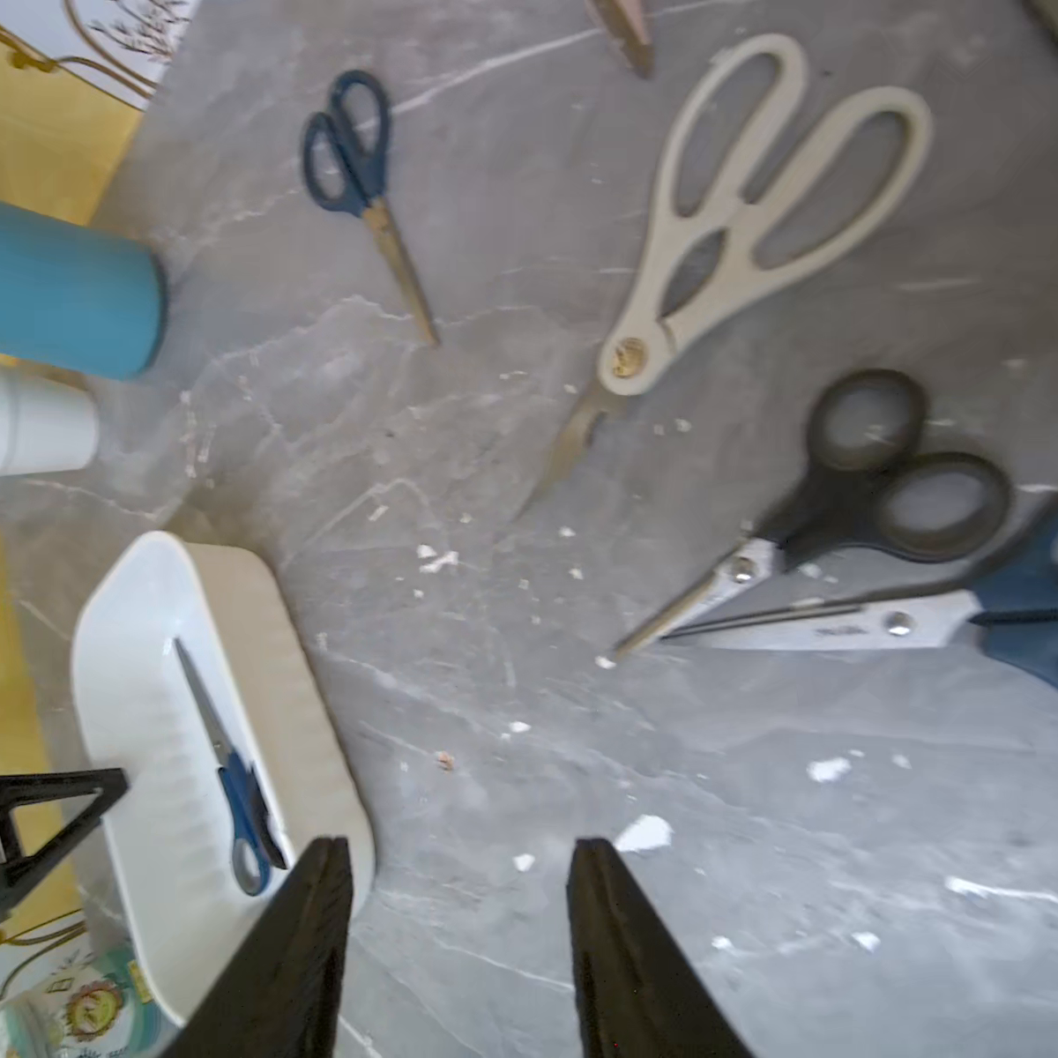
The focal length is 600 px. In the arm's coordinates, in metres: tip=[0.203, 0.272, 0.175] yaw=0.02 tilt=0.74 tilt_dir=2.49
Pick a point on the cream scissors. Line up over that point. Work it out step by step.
Cream scissors: at (650, 339)
Where the gripper would land: (708, 660)
Error right in the image ≈ -0.025 m
Error up in the image ≈ 0.121 m
Image right, in the arm's axes = (cos(yaw), sin(yaw)) = (cos(0.02), sin(0.02)) = (1.000, 0.020)
Image up, in the arm's axes = (-sin(yaw), cos(yaw)) = (-0.020, 1.000)
Move = error right × image right + error up × image up = -0.025 × (1.000, 0.020) + 0.121 × (-0.020, 1.000) = (-0.027, 0.120) m
Target = tip + move = (0.203, 0.272) + (-0.027, 0.120) = (0.176, 0.392) m
Distance to move = √((-0.027)² + 0.120²) = 0.123 m
Already lined up (within 0.02 m)? 0.123 ≥ 0.02, so no
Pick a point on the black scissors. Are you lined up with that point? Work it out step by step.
Black scissors: at (838, 509)
Where the gripper would land: (708, 660)
Error right in the image ≈ 0.041 m
Error up in the image ≈ 0.055 m
Image right, in the arm's axes = (cos(yaw), sin(yaw)) = (cos(0.02), sin(0.02)) = (1.000, 0.020)
Image up, in the arm's axes = (-sin(yaw), cos(yaw)) = (-0.020, 1.000)
Move = error right × image right + error up × image up = 0.041 × (1.000, 0.020) + 0.055 × (-0.020, 1.000) = (0.040, 0.056) m
Target = tip + move = (0.203, 0.272) + (0.040, 0.056) = (0.243, 0.328) m
Distance to move = √(0.040² + 0.056²) = 0.069 m
Lined up (within 0.02 m)? 0.069 ≥ 0.02, so no
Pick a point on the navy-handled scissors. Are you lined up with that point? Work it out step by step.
Navy-handled scissors: at (361, 167)
Where the gripper would land: (708, 660)
Error right in the image ≈ -0.180 m
Error up in the image ≈ 0.231 m
Image right, in the arm's axes = (cos(yaw), sin(yaw)) = (cos(0.02), sin(0.02)) = (1.000, 0.020)
Image up, in the arm's axes = (-sin(yaw), cos(yaw)) = (-0.020, 1.000)
Move = error right × image right + error up × image up = -0.180 × (1.000, 0.020) + 0.231 × (-0.020, 1.000) = (-0.185, 0.227) m
Target = tip + move = (0.203, 0.272) + (-0.185, 0.227) = (0.018, 0.499) m
Distance to move = √((-0.185)² + 0.227²) = 0.293 m
Lined up (within 0.02 m)? 0.293 ≥ 0.02, so no
